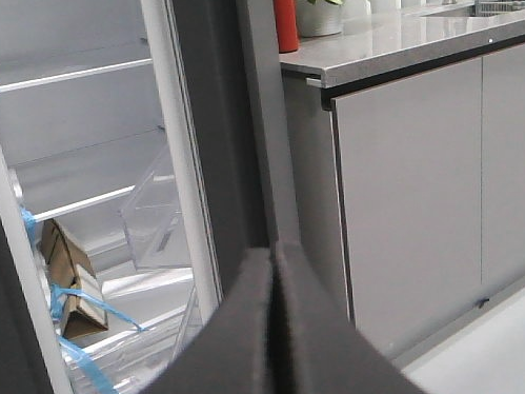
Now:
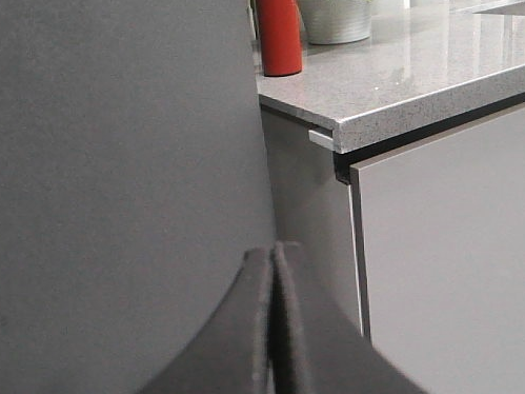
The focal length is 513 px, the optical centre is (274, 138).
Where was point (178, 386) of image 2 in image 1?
on the gripper
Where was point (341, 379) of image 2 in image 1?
on the gripper
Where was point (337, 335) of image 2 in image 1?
on the gripper
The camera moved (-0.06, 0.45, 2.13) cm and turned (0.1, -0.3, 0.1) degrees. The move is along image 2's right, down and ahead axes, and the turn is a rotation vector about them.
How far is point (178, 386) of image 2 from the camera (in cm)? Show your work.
Match in image 1: it moves with the camera, so can't triangulate
Depth ≈ 6.5 cm
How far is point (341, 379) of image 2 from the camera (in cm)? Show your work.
Match in image 1: it moves with the camera, so can't triangulate
Depth ≈ 6.6 cm
